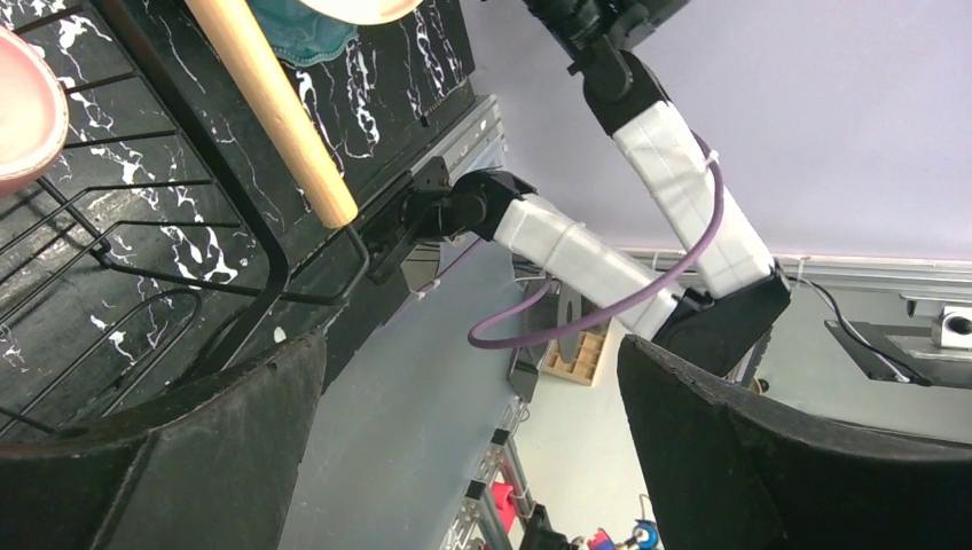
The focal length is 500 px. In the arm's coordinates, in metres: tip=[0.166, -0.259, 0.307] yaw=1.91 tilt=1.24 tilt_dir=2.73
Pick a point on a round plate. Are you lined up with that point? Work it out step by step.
Round plate: at (31, 94)
Where the gripper would land if it went straight down: (11, 284)
Gap right in the picture ≈ -0.035 m (measured parallel to the ground, though from here the point appears right of the landing spot)
Gap up in the picture ≈ 0.081 m
Picture right, in the arm's axes = (cos(yaw), sin(yaw)) = (cos(1.91), sin(1.91)) = (-0.333, 0.943)
Picture up, in the arm's axes = (-sin(yaw), cos(yaw)) = (-0.943, -0.333)
Move = gap right × picture right + gap up × picture up = -0.035 × (-0.333, 0.943) + 0.081 × (-0.943, -0.333) = (-0.065, -0.060) m
Goal = tip + move = (0.166, -0.259) + (-0.065, -0.060) = (0.101, -0.319) m
Distance to move = √((-0.065)² + (-0.060)²) = 0.088 m
Lined up (within 0.02 m)? 0.088 ≥ 0.02, so no
